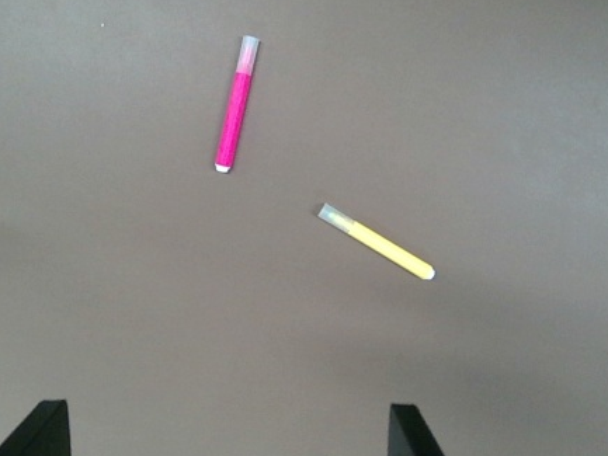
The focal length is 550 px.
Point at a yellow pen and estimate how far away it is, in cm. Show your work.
Location: (377, 243)
Endpoints: (319, 208), (433, 277)
Apparent size = sqrt((433 - 319)^2 + (277 - 208)^2) = 133 px
Real size: about 13.7 cm
Depth = focal length * real size / apparent size = 550 * 13.7 / 133 = 56.7 cm
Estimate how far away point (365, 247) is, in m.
0.558
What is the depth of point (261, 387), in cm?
58.8
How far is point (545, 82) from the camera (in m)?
0.524
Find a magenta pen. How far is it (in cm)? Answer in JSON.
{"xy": [236, 107], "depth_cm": 53.3}
